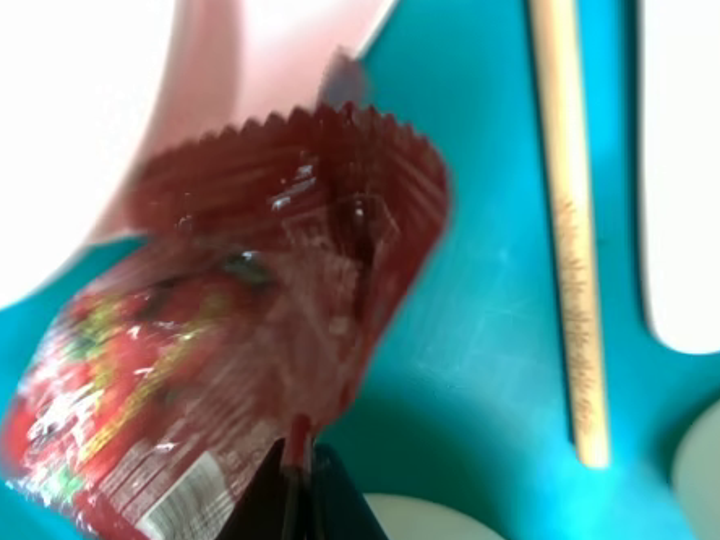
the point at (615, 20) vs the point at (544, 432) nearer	The point at (615, 20)
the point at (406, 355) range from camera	13.4 cm
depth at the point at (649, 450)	14.2 cm
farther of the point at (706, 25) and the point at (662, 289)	The point at (662, 289)
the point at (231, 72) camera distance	10.3 cm
